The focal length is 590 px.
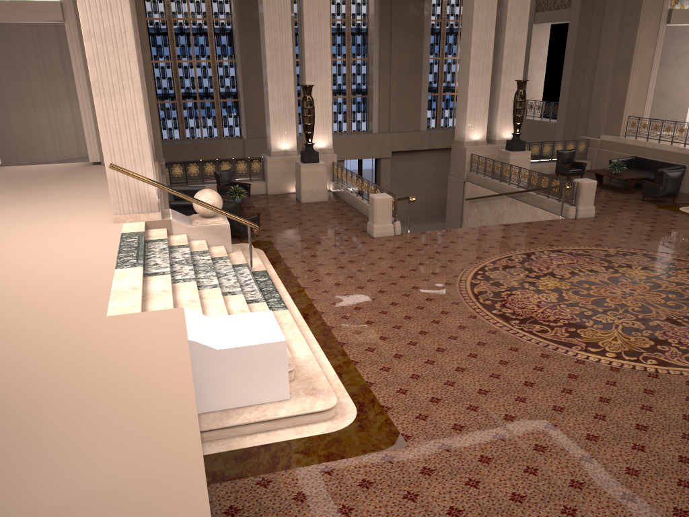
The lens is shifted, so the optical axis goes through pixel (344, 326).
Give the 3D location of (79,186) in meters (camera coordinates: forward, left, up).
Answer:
(12.43, 5.55, 2.93)

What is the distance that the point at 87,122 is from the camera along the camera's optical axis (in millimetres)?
14605

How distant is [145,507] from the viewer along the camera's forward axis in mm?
3409

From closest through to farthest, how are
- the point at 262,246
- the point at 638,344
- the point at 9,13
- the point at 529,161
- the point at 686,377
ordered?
the point at 686,377 → the point at 638,344 → the point at 262,246 → the point at 9,13 → the point at 529,161

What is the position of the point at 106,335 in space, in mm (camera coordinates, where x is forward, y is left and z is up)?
(5586, 2242, -85)

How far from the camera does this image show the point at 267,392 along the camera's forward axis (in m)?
5.97

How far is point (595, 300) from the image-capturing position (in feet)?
29.1

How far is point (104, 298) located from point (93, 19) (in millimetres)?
4572

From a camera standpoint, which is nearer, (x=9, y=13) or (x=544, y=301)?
(x=544, y=301)

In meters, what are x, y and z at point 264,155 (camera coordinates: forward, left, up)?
(16.41, 2.21, 4.74)

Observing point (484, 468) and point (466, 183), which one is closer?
point (484, 468)

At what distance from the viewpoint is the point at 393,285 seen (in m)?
9.56

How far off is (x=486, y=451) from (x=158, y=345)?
3.16 metres

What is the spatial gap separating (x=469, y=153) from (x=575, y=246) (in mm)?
7043

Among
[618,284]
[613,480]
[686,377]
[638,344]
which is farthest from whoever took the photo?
[618,284]

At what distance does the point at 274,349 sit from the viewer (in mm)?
5803

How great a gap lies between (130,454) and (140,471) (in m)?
0.22

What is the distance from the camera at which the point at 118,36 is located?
8554 mm

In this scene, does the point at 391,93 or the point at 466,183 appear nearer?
the point at 466,183

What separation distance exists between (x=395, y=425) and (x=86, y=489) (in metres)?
3.09

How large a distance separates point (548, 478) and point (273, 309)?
4.45 metres

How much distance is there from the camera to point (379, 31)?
22097 mm

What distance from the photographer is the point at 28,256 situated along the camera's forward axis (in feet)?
26.1
